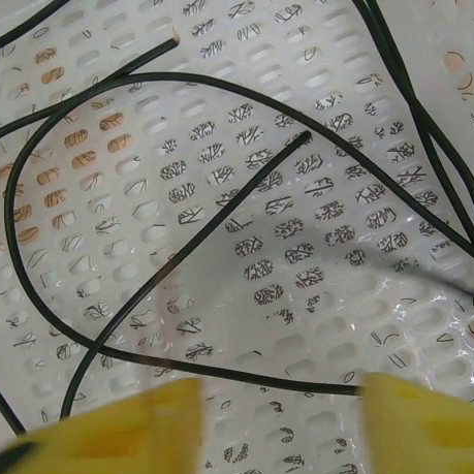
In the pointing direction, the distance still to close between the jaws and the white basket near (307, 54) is 9.5 centimeters.
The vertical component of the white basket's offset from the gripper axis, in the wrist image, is 7.2 centimeters up.
